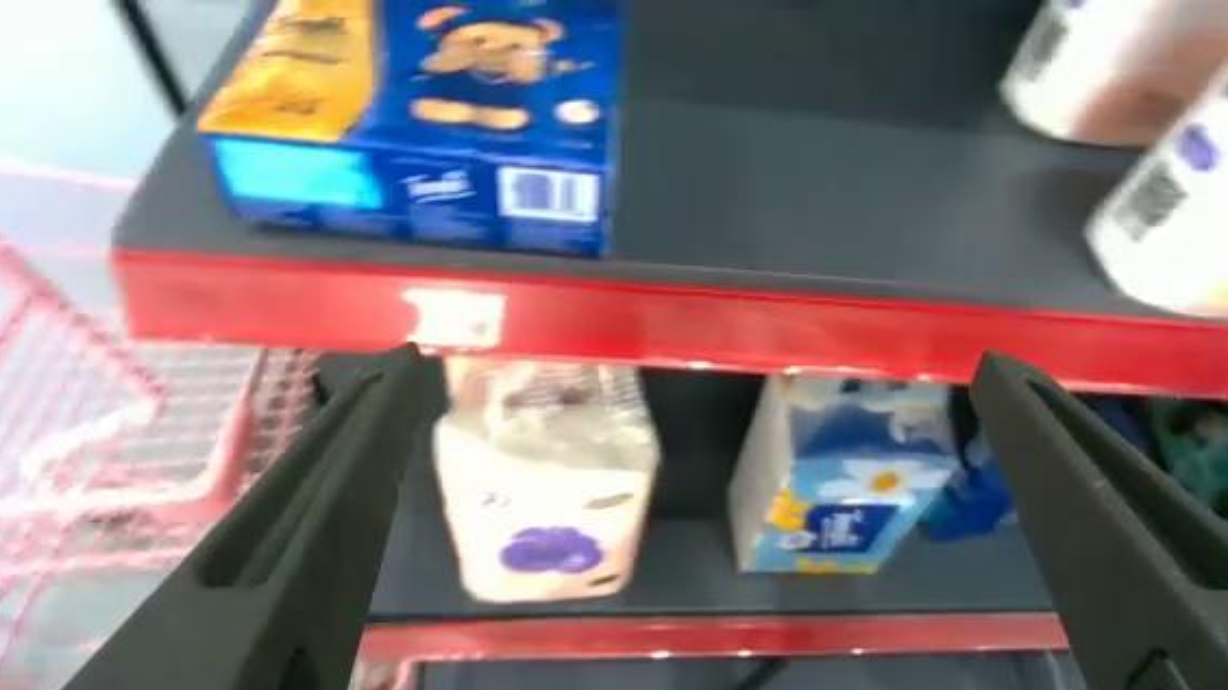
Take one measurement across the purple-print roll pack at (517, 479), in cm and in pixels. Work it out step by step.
True size ≈ 16.2 cm
Opposite edges: (438, 479), (654, 479)
Apparent size = 654 − 438 = 216 px
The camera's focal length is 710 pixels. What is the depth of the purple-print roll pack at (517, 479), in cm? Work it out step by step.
Distance = focal length × true size ÷ apparent size = 710 × 16.2 ÷ 216 = 53.2 cm
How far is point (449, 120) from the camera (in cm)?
28.2
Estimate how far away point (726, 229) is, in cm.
34.3
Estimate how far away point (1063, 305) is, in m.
0.34
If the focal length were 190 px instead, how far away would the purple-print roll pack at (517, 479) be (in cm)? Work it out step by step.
Distance = focal length × true size ÷ apparent size = 190 × 16.2 ÷ 216 = 14.2 cm
